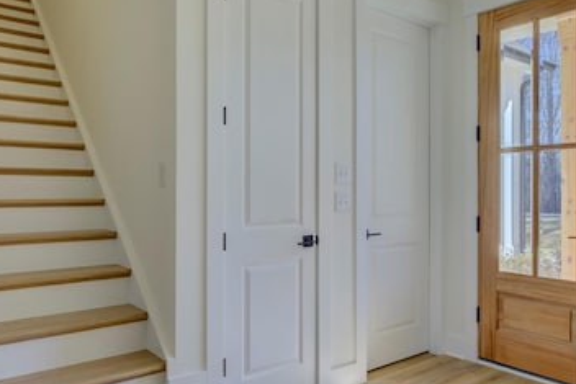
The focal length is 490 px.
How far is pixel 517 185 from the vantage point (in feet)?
10.4

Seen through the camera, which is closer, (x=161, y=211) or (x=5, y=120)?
(x=161, y=211)

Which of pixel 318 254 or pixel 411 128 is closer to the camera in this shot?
pixel 318 254

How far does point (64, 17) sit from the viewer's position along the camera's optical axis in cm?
417

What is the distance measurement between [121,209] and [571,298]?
281 cm

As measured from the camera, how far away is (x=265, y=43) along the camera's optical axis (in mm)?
2736

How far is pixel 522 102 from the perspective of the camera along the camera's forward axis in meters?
3.15

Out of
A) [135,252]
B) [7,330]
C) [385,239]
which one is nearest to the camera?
[7,330]

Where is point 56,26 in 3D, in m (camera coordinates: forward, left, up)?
(4.42, 1.99, 1.44)

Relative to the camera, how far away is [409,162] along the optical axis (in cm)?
355

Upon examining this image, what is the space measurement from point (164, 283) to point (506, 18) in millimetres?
2779

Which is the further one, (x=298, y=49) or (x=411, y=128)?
(x=411, y=128)

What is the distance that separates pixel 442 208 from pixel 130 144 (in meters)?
2.25

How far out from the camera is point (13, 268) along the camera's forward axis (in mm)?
2781

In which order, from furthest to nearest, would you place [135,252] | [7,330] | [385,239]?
[385,239] → [135,252] → [7,330]

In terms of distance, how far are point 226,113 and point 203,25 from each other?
45 centimetres

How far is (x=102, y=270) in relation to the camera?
9.28 feet

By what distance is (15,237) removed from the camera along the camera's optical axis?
2.80m

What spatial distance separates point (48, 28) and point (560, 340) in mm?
4905

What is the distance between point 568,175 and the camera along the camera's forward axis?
2.91 metres

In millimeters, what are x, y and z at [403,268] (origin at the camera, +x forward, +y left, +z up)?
(3536, -855, -561)

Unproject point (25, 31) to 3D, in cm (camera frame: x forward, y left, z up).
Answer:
(464, 235, 146)

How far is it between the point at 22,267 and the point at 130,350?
30.7 inches
